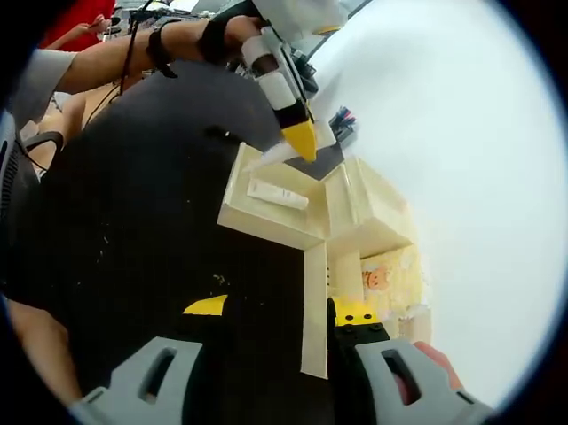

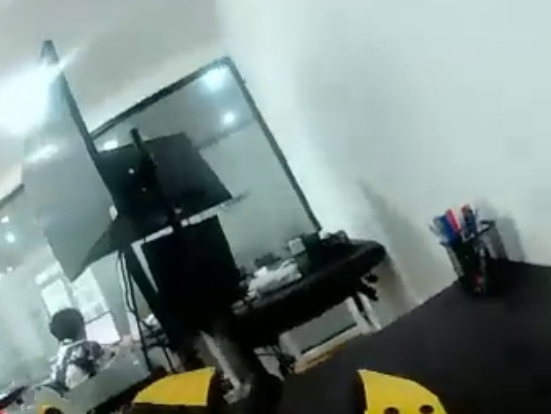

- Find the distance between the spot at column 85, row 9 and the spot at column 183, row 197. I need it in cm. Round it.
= 136
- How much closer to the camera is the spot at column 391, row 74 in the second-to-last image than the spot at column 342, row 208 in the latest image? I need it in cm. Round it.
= 104
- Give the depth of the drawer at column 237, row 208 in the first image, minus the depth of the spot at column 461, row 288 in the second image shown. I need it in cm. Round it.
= -28
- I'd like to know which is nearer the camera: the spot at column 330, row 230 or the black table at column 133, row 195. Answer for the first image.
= black table at column 133, row 195
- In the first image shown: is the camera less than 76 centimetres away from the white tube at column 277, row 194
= Yep
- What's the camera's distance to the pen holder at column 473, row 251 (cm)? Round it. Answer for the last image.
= 46
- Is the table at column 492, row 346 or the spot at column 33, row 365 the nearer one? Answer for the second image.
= table at column 492, row 346
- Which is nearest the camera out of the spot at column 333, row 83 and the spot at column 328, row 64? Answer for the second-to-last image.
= spot at column 333, row 83
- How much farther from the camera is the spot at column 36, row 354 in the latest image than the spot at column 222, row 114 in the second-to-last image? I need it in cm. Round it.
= 212
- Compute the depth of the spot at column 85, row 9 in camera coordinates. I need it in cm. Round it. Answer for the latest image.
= 149
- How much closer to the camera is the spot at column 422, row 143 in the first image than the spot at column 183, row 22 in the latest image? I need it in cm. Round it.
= 163
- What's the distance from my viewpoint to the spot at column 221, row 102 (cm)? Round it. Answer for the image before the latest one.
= 40
